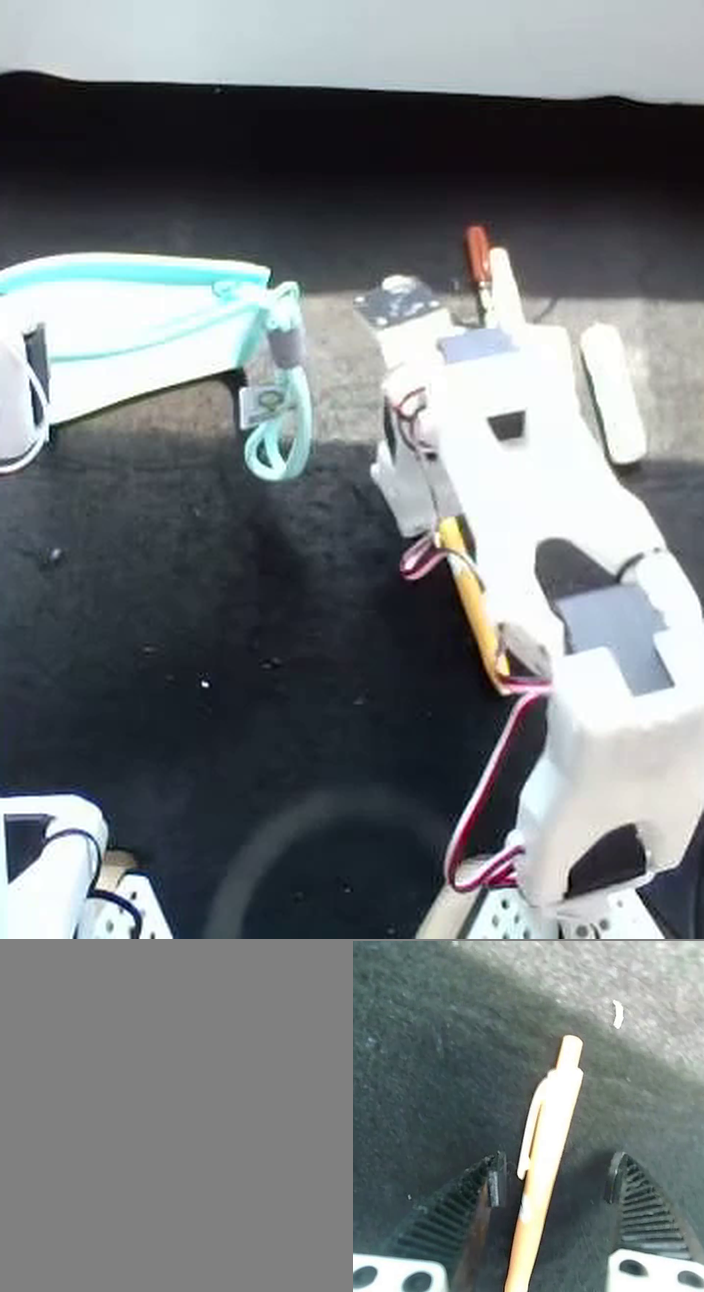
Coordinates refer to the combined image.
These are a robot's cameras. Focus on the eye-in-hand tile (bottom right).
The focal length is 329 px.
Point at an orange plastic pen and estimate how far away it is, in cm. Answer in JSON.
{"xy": [544, 1153], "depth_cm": 12.5}
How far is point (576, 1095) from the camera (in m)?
0.118
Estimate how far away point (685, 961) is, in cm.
10.0
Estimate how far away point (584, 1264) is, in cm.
16.3
